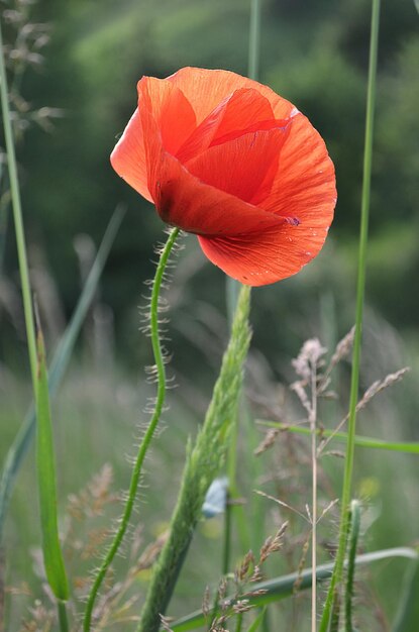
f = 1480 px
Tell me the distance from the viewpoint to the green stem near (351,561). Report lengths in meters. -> 0.421 m.
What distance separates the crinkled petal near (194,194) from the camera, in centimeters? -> 44.1 cm.
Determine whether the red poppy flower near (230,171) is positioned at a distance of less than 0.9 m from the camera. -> Yep.
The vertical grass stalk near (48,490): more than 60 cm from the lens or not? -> Nope.
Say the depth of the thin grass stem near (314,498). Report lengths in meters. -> 0.451 m.
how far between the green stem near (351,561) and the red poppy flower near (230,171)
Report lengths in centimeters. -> 12.3 cm.
